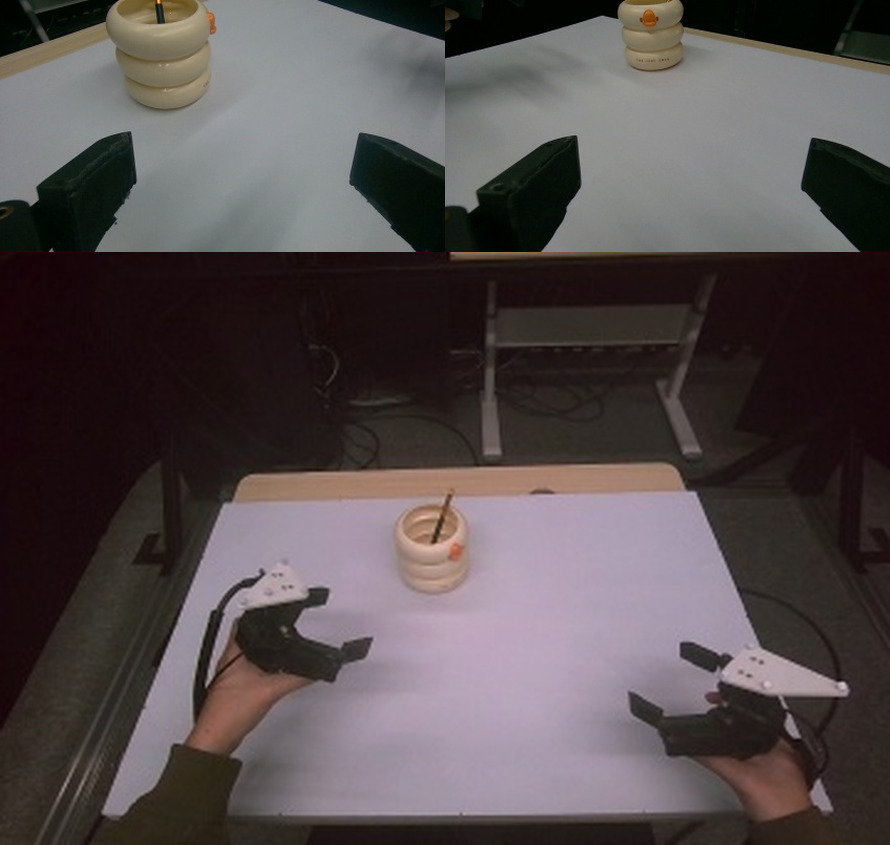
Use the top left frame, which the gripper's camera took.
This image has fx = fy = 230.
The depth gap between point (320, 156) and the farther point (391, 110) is 53 mm.
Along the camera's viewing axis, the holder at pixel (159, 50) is 204 mm out.
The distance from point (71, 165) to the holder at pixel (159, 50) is 162 mm.
